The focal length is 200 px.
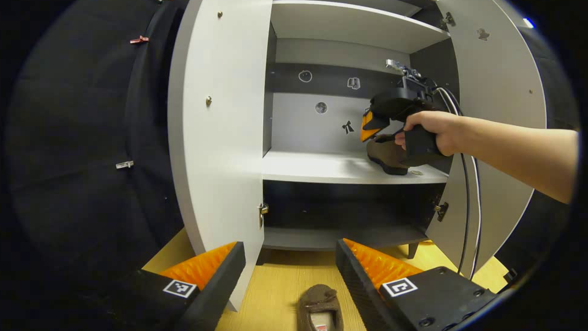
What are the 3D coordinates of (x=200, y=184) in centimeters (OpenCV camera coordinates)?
(-7.7, 1.9, 14.6)

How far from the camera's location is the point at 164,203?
904 millimetres

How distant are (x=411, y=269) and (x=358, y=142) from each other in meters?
0.599

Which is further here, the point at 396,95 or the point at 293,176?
the point at 293,176

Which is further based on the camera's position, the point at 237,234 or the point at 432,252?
the point at 432,252

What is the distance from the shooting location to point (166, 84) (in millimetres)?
714

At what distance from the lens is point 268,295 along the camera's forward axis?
0.364m

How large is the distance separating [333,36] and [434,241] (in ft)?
2.494

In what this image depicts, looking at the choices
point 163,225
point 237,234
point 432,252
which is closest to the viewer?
point 237,234

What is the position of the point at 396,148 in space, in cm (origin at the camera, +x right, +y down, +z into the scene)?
(22.3, -3.9, 37.5)

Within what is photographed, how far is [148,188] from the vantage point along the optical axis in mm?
838

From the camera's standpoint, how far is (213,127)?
0.528 feet

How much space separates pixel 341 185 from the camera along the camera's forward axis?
665mm

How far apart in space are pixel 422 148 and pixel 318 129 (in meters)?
0.420

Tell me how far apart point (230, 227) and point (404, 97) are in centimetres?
32.9

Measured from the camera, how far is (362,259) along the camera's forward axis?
0.110m

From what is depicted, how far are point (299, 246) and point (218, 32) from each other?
0.463 meters

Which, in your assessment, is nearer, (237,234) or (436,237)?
(237,234)

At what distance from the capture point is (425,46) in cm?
39.0

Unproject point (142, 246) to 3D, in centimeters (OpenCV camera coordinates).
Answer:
(-88.6, 56.9, 77.3)

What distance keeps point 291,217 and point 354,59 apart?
618 mm

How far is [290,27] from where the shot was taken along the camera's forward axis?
443mm

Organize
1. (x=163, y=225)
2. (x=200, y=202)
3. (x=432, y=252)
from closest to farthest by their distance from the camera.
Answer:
(x=200, y=202) < (x=432, y=252) < (x=163, y=225)
